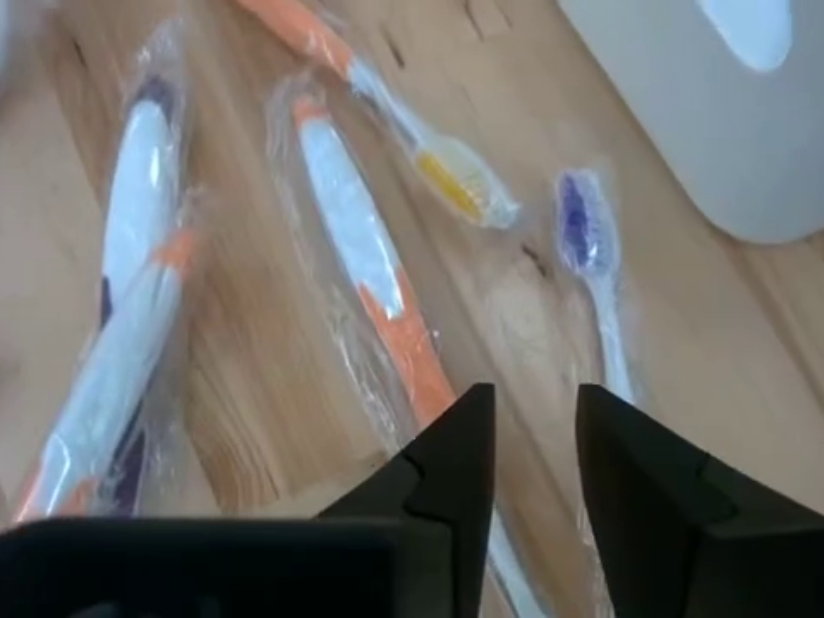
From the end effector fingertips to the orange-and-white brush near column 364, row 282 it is 6 cm.
